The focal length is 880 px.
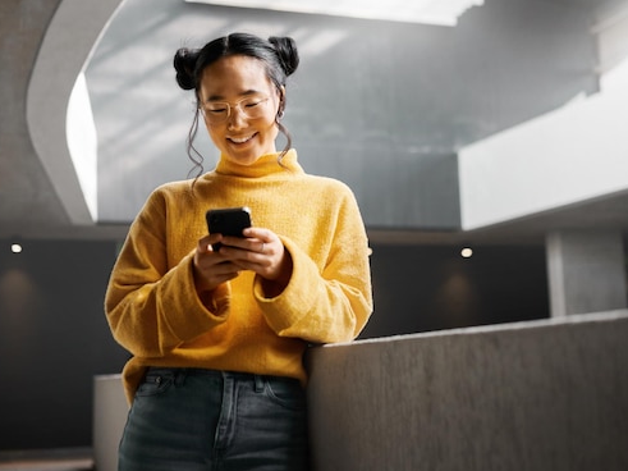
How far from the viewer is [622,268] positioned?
42.9 ft

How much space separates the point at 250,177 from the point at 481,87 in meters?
12.3

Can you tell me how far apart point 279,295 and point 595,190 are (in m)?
9.43

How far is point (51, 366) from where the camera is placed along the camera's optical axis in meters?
13.1

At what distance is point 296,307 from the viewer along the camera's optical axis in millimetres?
1453

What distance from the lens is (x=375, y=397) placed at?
1.39 metres

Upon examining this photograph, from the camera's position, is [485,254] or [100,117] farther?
[485,254]

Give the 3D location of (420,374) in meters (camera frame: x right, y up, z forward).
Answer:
(0.15, -0.19, 1.24)

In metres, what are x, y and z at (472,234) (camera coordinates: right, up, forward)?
(2.36, 0.01, 13.17)

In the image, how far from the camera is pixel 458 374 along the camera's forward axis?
3.70 ft

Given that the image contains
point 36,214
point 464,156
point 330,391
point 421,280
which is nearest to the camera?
point 330,391

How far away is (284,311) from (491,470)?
495 millimetres

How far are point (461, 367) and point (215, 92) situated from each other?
0.72 meters

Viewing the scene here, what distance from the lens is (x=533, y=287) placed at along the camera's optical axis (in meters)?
15.8

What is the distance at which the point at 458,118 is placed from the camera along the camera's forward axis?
13.1 meters

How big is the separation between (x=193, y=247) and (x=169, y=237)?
5 cm

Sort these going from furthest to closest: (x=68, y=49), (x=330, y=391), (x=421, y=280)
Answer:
1. (x=421, y=280)
2. (x=68, y=49)
3. (x=330, y=391)

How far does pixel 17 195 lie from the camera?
9501mm

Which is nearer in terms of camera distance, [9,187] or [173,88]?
[9,187]

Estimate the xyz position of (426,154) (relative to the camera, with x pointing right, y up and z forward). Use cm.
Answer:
(161, 116, 1263)

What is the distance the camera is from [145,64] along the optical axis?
11.5 metres

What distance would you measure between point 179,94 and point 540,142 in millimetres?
4717
